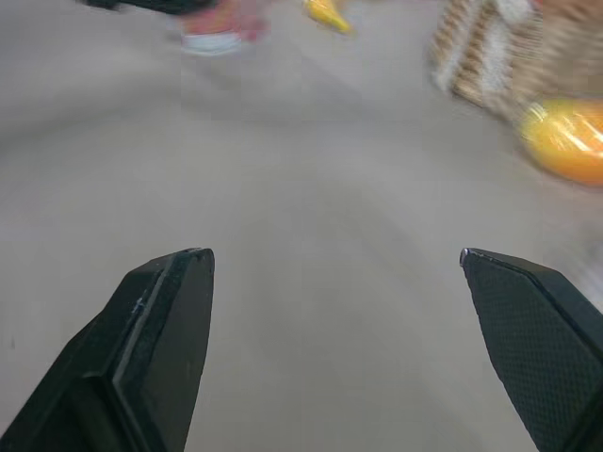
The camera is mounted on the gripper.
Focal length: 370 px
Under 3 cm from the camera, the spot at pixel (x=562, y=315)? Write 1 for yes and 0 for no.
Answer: 0
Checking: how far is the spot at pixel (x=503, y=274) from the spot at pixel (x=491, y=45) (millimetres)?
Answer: Estimated: 298 mm.
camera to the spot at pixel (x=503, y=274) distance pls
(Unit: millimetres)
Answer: Roughly 81 mm.
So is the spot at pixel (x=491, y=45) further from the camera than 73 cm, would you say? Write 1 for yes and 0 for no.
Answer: 0
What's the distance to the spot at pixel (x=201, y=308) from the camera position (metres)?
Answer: The spot at pixel (x=201, y=308) sits about 0.085 m away.
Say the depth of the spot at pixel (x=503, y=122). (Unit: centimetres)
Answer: Its depth is about 33.9 cm.
